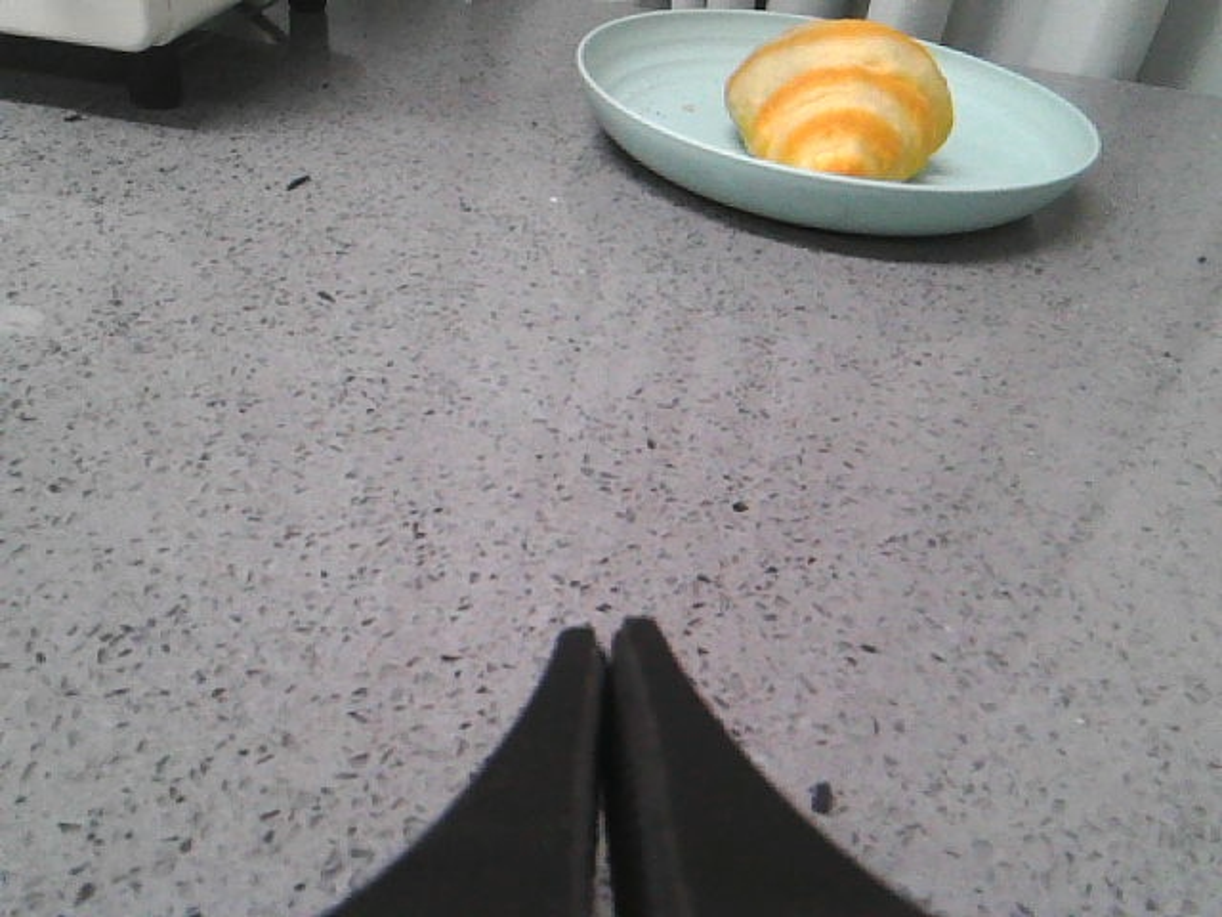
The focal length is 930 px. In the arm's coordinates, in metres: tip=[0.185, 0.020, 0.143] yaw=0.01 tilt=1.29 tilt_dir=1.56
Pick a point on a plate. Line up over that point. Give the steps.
Plate: at (655, 67)
Going straight down, the gripper lands at: (606, 859)
Offset right in the picture ≈ 0.024 m
Offset up in the picture ≈ 0.361 m
Picture right, in the arm's axes = (cos(yaw), sin(yaw)) = (cos(0.01), sin(0.01)) = (1.000, 0.010)
Picture up, in the arm's axes = (-sin(yaw), cos(yaw)) = (-0.010, 1.000)
Move = offset right × picture right + offset up × picture up = 0.024 × (1.000, 0.010) + 0.361 × (-0.010, 1.000) = (0.020, 0.361) m
Goal = tip + move = (0.185, 0.020) + (0.020, 0.361) = (0.205, 0.381) m
Distance to move = √(0.020² + 0.361²) = 0.362 m
Lined up to begin with (within 0.02 m)? 0.362 ≥ 0.02, so no
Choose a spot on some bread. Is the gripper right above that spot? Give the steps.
Bread: at (846, 96)
Going straight down, the gripper lands at: (606, 859)
Offset right in the picture ≈ 0.082 m
Offset up in the picture ≈ 0.250 m
Picture right, in the arm's axes = (cos(yaw), sin(yaw)) = (cos(0.01), sin(0.01)) = (1.000, 0.010)
Picture up, in the arm's axes = (-sin(yaw), cos(yaw)) = (-0.010, 1.000)
Move = offset right × picture right + offset up × picture up = 0.082 × (1.000, 0.010) + 0.250 × (-0.010, 1.000) = (0.080, 0.251) m
Goal = tip + move = (0.185, 0.020) + (0.080, 0.251) = (0.265, 0.271) m
Distance to move = √(0.080² + 0.251²) = 0.263 m
Lined up (within 0.02 m)? 0.263 ≥ 0.02, so no
